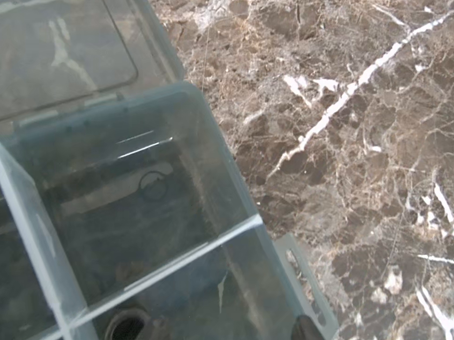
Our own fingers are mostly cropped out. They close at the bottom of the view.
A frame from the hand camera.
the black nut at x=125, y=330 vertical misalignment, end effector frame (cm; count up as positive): -4
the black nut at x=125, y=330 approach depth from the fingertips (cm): 3
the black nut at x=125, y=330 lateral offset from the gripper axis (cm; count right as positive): -5
